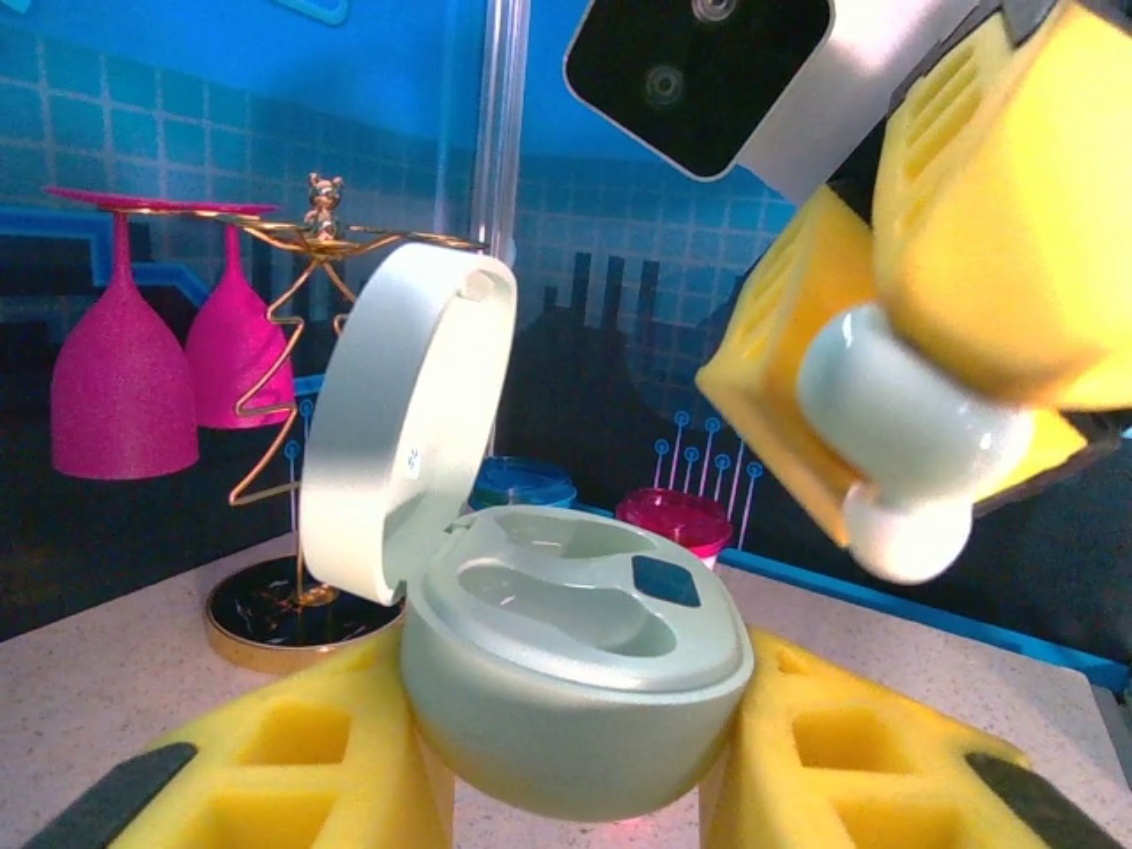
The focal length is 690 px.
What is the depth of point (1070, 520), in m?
0.624
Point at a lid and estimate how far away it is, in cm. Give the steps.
Location: (690, 520)
Edge pixels: (630, 493), (729, 538)
Size in the image = √((729 − 630)² + (538 − 493)²) = 109 px
True size ≈ 8.6 cm
Distance = focal length × true size ÷ size in the image = 690 × 8.6 ÷ 109 = 54.4 cm
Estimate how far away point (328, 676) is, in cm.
7.5
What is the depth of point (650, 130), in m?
0.142
